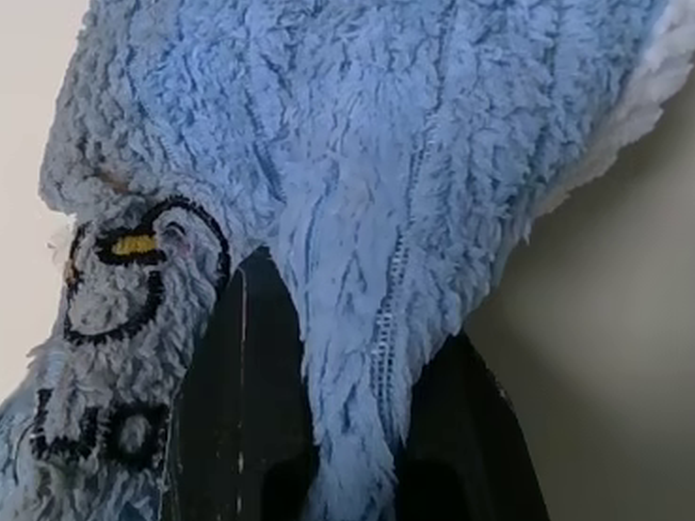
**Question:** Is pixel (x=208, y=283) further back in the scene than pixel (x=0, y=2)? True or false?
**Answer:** false

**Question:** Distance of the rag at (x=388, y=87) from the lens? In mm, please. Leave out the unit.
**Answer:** 94

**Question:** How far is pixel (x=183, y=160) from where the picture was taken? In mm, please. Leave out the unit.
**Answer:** 107

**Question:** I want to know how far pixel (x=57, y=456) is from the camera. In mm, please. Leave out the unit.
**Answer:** 90

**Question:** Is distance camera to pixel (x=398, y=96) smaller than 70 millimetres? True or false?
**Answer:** false

